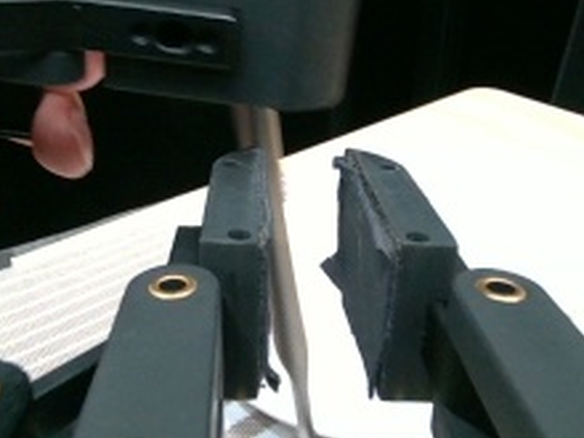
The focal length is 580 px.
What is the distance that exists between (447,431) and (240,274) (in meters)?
0.038

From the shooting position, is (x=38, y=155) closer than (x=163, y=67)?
No

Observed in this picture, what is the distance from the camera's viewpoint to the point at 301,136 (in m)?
1.453

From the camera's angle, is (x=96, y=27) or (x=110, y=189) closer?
(x=96, y=27)

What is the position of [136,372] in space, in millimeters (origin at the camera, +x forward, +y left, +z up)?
(68, 18, -18)

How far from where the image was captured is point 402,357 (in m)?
0.097

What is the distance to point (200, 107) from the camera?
125.0 centimetres

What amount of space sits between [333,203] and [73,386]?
36.7 centimetres

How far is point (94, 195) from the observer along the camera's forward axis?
121.3 centimetres

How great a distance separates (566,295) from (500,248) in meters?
0.044

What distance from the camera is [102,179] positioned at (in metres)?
1.206

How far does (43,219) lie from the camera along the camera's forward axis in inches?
46.13

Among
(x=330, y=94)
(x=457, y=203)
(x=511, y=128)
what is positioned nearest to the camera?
(x=330, y=94)

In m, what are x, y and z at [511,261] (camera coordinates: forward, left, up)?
(0.350, -0.128, -0.024)

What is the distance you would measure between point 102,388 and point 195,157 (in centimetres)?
126.7

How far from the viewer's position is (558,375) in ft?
0.227

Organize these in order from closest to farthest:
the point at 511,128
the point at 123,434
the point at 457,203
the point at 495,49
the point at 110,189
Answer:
the point at 123,434
the point at 457,203
the point at 511,128
the point at 110,189
the point at 495,49

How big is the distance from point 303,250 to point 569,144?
280 millimetres

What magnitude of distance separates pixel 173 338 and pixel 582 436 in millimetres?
46

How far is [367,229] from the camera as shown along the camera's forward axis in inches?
4.06

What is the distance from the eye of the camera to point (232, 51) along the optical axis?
7.4 centimetres

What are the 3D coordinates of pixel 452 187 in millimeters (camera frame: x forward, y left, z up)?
(455, -124, 25)

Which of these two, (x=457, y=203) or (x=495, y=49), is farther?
(x=495, y=49)
